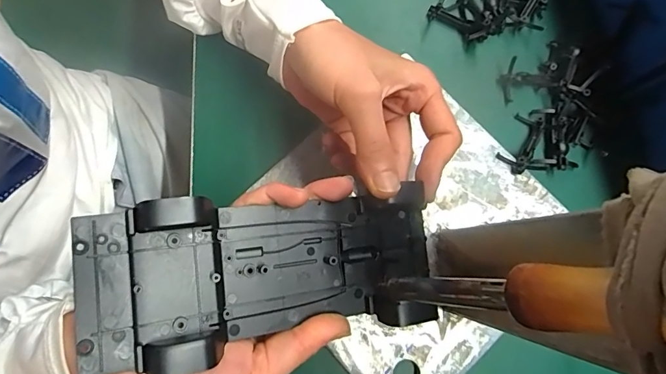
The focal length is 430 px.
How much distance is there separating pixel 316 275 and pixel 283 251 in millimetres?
24

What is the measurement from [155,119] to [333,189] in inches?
11.79

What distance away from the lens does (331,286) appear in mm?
243

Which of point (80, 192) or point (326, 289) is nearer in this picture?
point (326, 289)

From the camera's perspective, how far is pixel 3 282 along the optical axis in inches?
12.57

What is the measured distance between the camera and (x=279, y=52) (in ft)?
0.855

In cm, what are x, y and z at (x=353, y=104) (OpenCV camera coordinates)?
(1.1, -4.5, 23.3)

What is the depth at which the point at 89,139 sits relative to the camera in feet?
1.228

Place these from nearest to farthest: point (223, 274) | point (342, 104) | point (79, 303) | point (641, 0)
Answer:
point (79, 303) → point (223, 274) → point (342, 104) → point (641, 0)

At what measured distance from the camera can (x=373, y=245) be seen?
257mm

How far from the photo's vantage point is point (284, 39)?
252 mm

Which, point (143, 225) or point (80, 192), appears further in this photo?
point (80, 192)

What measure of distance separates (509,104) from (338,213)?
0.188 meters

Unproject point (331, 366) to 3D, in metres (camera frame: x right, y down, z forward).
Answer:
(-0.002, 0.124, 0.300)

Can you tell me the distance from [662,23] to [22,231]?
0.492 metres

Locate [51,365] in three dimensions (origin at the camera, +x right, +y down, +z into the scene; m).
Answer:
(-0.134, 0.085, 0.197)

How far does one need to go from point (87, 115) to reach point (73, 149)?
0.042 m

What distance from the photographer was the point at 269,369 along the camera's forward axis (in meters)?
0.218

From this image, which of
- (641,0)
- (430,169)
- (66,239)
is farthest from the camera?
(66,239)

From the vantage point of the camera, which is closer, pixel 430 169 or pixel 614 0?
pixel 430 169

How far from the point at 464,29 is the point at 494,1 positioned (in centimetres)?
2.9

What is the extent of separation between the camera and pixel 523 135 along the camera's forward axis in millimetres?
342

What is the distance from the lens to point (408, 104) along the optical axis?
27.5 cm
